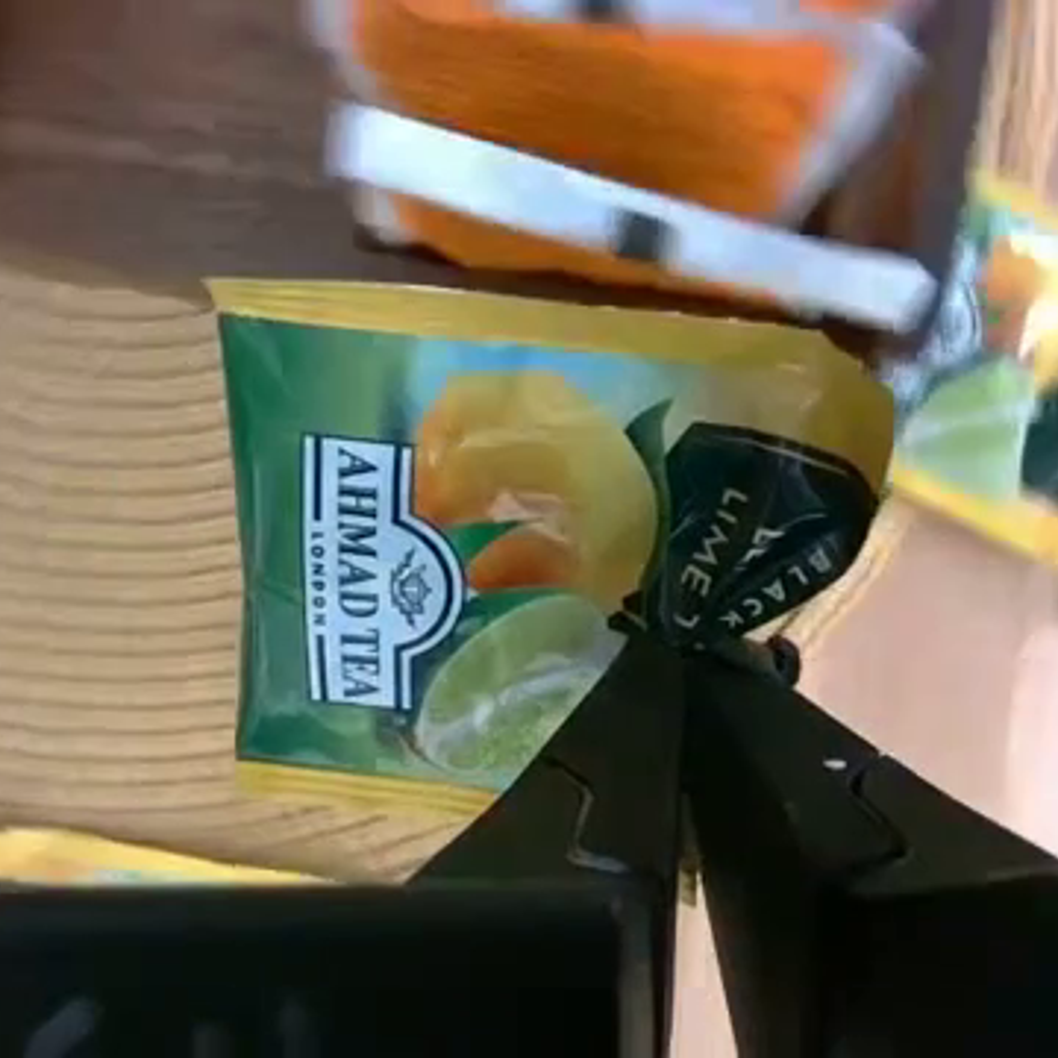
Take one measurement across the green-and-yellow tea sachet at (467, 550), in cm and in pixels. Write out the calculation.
Actual span ≈ 6.5 cm
Opposite edges: (242, 534), (837, 577)
Span in pixels = √((837 − 242)² + (577 − 534)²) = 597 px
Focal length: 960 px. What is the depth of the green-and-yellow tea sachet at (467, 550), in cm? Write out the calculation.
Distance from the camera = focal length × actual span / span in pixels = 960 × 6.5 / 597 = 10.5 cm
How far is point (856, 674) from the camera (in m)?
0.20
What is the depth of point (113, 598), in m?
0.18
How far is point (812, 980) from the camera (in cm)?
6.2
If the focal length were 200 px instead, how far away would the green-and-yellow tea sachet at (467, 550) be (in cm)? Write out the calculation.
Distance from the camera = focal length × actual span / span in pixels = 200 × 6.5 / 597 = 2.2 cm
